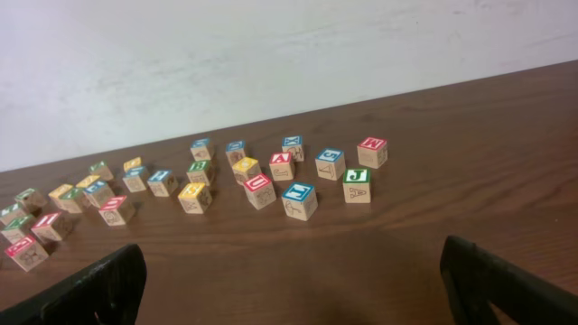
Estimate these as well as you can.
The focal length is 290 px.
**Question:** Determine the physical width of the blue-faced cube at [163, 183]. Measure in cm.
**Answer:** 3.9 centimetres.

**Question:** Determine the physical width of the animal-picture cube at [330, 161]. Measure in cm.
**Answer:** 3.8 centimetres.

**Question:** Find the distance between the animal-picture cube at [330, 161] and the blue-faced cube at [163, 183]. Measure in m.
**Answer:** 0.253 metres.

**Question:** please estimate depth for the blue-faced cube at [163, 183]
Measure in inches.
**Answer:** 17.5 inches.

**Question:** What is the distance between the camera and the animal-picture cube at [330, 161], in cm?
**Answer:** 38.9 centimetres.

